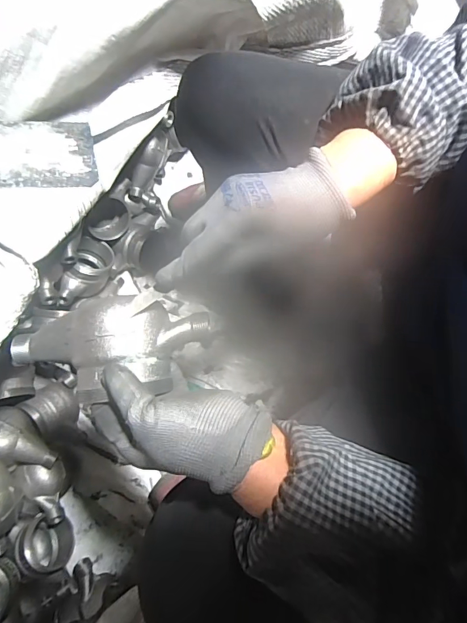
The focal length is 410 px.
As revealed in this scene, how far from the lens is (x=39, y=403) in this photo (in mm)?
656

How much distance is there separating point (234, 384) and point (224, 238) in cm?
47.5

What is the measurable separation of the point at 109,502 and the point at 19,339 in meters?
0.441

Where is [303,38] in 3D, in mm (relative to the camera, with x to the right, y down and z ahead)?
(106, -416, 581)

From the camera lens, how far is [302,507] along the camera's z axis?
0.822 ft

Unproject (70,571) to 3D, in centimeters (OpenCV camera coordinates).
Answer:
(-24.5, 38.1, 65.9)

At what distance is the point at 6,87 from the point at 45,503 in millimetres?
588

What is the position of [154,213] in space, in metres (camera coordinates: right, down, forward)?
(-0.150, -0.192, 0.763)

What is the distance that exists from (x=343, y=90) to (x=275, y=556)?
339 mm

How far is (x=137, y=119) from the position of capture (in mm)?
607

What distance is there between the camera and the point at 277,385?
0.727 meters

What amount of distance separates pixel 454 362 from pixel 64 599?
0.647m

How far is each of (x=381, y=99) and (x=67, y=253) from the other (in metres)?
0.488

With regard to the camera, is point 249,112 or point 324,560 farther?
point 249,112

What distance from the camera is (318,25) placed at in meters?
0.554

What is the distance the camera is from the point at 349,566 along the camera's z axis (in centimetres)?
26.1

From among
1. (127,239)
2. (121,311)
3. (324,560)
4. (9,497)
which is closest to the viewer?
(324,560)

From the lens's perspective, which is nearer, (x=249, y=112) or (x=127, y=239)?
(x=249, y=112)

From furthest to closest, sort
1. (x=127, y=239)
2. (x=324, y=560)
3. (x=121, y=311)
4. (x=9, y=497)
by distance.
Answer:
(x=127, y=239)
(x=9, y=497)
(x=121, y=311)
(x=324, y=560)

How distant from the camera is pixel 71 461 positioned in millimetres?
704

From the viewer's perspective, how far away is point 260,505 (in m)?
0.275

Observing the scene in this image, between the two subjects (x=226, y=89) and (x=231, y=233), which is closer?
(x=231, y=233)

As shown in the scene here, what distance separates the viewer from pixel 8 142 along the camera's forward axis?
20.94 inches
